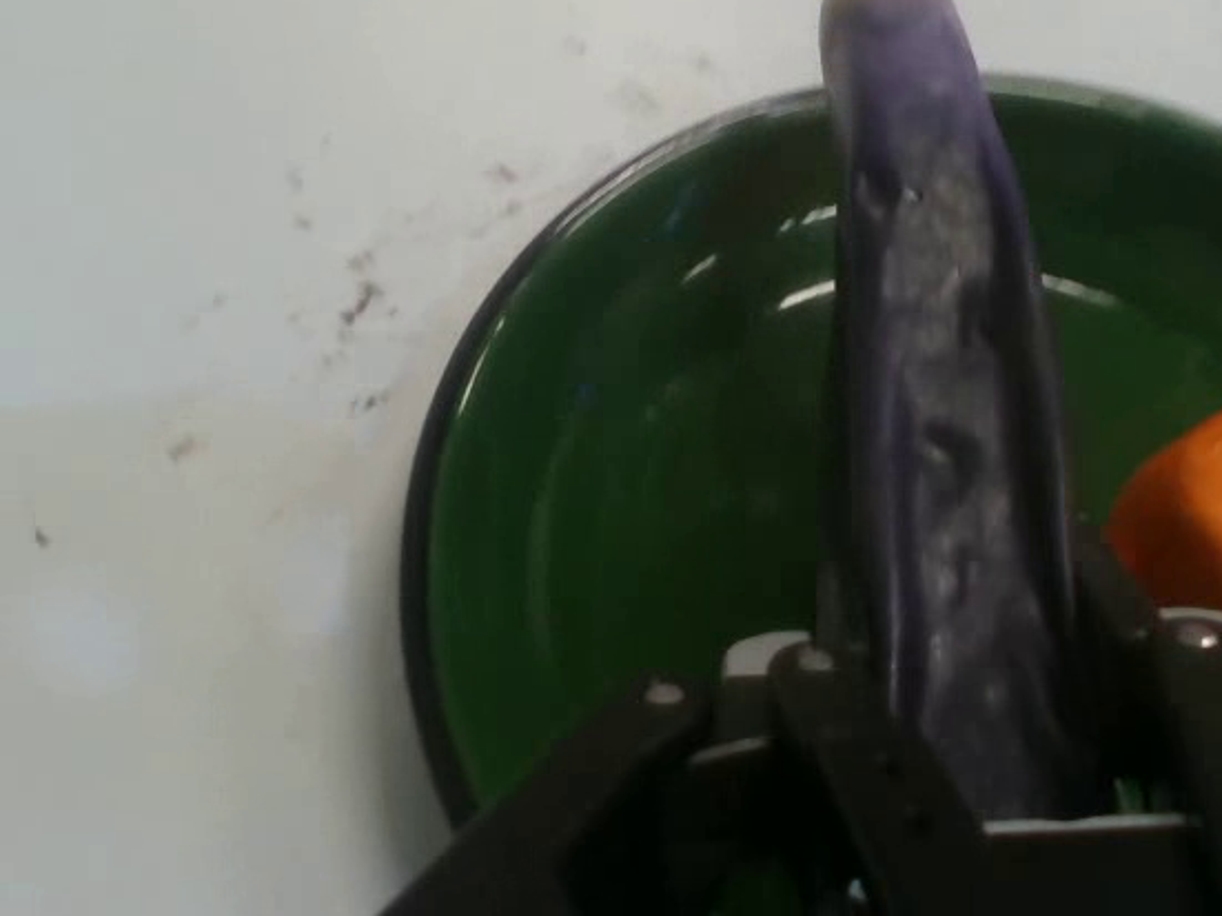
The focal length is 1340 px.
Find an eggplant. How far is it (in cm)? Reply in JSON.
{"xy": [948, 500], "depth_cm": 16.9}
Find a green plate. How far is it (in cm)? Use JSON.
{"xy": [613, 515], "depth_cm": 26.7}
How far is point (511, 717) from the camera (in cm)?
22.6
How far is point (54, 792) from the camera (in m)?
0.235
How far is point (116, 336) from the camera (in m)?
0.289
